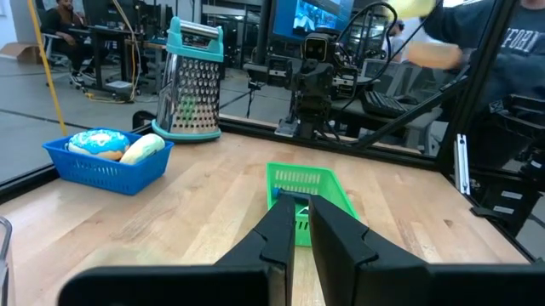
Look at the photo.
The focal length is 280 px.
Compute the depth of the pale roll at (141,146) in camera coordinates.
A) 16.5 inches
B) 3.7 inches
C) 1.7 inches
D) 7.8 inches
A
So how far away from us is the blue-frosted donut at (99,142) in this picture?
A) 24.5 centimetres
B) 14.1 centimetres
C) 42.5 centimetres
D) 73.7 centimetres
C
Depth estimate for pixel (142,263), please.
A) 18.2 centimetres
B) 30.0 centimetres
B
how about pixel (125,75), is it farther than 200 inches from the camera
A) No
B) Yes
A
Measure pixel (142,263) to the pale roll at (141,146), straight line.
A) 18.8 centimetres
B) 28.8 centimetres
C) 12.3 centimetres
A
